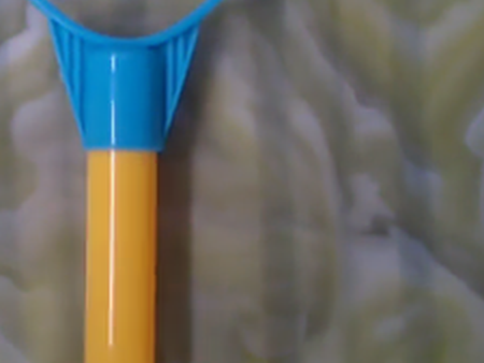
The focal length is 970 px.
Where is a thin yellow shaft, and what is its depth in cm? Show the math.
Location: (117, 258)
Edge pixels: (84, 311), (155, 312)
Span in the image = √((155 − 84)² + (312 − 311)²) = 71 px
Actual span ≈ 1.9 cm
Distance = focal length × actual span / span in the image = 970 × 1.9 / 71 = 26.0 cm
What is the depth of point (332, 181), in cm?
28.3
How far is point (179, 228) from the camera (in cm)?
28.1
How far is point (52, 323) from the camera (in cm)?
28.0
